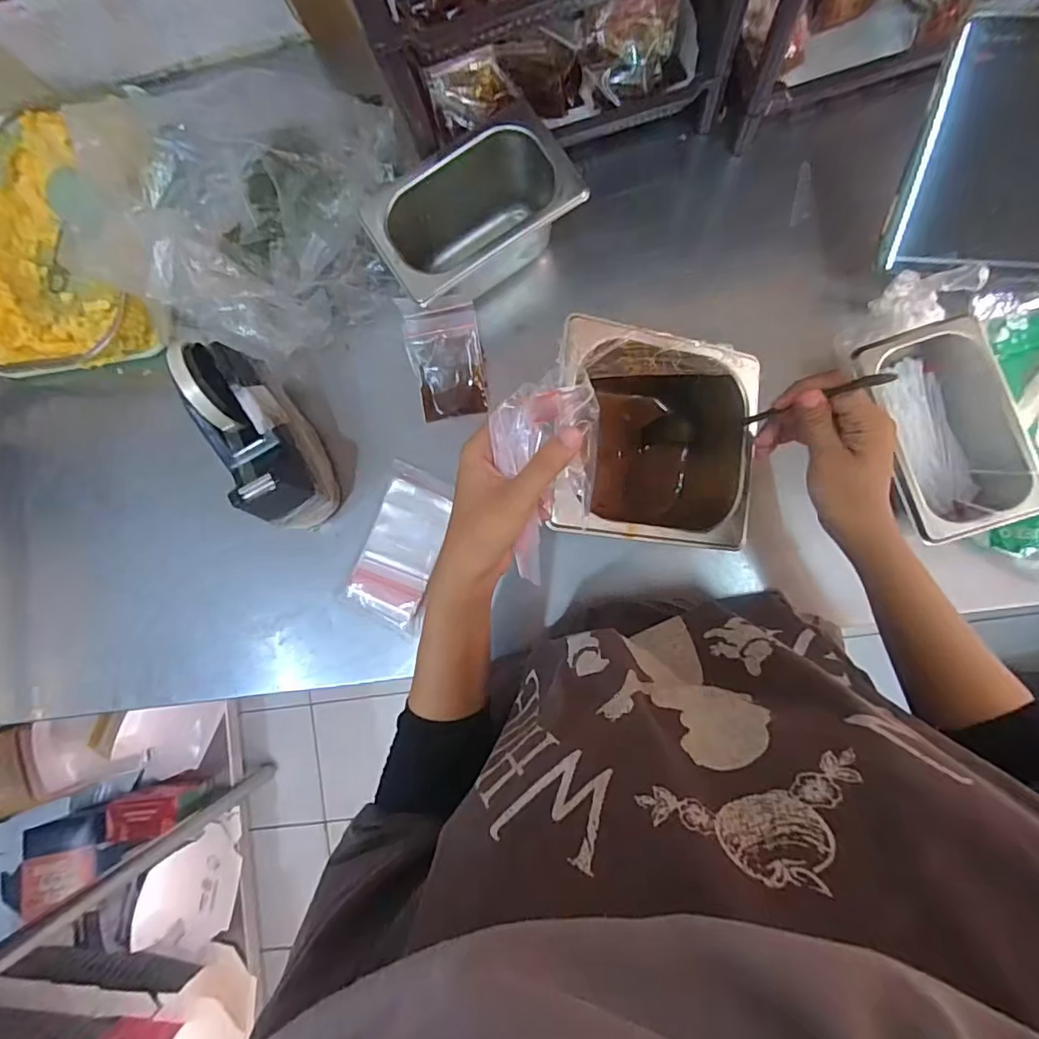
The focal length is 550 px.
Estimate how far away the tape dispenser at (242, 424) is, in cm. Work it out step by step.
Edges: (214, 342), (304, 529)
Actual size: about 19.4 cm
Apparent size = sqrt((304 - 214)^2 + (529 - 342)^2) = 208 px
Distance from the camera = focal length * actual size / apparent size = 550 * 19.4 / 208 = 51.3 cm
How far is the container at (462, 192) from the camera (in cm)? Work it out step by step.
Edges: (388, 270), (566, 152)
Actual size: about 19.6 cm
Apparent size = sqrt((566 - 388)^2 + (270 - 152)^2) = 214 px
Distance from the camera = focal length * actual size / apparent size = 550 * 19.6 / 214 = 50.4 cm
